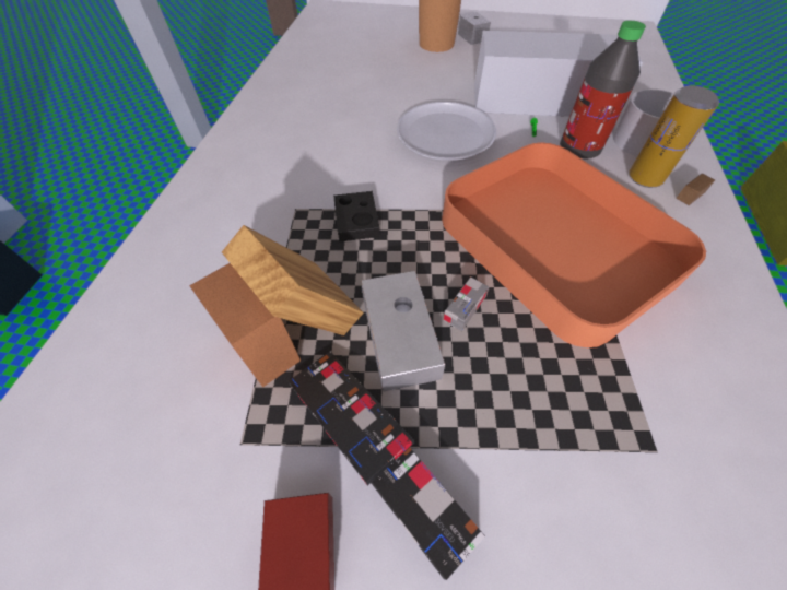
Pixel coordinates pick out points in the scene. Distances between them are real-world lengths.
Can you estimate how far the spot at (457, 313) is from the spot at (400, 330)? 0.075 metres
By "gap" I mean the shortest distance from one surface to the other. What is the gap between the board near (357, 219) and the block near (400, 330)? 0.098 metres
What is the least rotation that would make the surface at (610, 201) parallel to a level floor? 90 degrees
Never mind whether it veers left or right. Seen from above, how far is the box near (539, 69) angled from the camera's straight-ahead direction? 84 degrees
